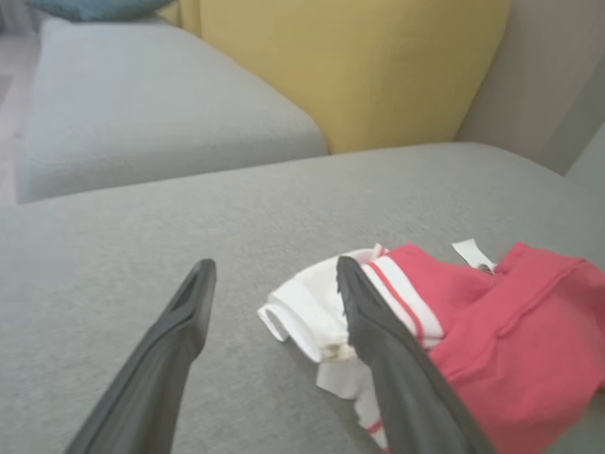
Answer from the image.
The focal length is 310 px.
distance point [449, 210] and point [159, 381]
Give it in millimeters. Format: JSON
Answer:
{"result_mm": 378}
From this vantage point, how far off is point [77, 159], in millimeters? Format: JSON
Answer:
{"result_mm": 431}
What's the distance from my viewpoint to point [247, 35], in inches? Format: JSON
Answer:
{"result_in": 38}
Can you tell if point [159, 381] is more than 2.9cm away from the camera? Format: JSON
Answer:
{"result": true}
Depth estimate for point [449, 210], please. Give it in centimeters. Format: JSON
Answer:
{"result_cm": 38}
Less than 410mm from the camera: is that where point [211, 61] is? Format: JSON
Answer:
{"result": false}
